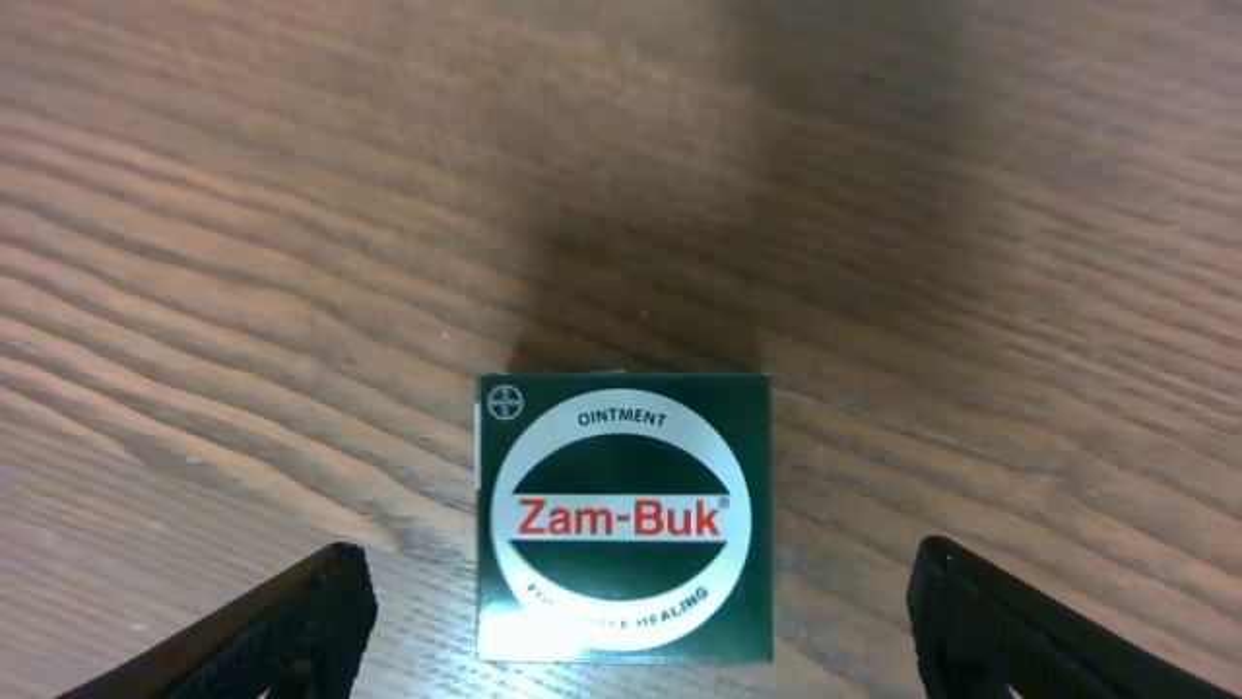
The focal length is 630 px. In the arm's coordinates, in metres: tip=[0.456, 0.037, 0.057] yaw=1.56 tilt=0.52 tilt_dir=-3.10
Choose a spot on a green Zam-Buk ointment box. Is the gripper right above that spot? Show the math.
Green Zam-Buk ointment box: pixel (625, 523)
Spot straight below the gripper: (627, 523)
Gap right in the picture: about 0.000 m
Gap up in the picture: about 0.000 m
Picture right, in the arm's axes = (cos(yaw), sin(yaw)) = (cos(1.56), sin(1.56)) = (0.011, 1.000)
Picture up, in the arm's axes = (-sin(yaw), cos(yaw)) = (-1.000, 0.011)
Move = gap right * picture right + gap up * picture up = 0.000 * (0.011, 1.000) + 0.000 * (-1.000, 0.011) = (0.000, 0.000) m
Goal = tip + move = (0.456, 0.037) + (0.000, 0.000) = (0.456, 0.037) m
Distance to move = sqrt(0.000^2 + 0.000^2) = 0.000 m
Lined up (within 0.02 m)? 0.000 < 0.02, so yes
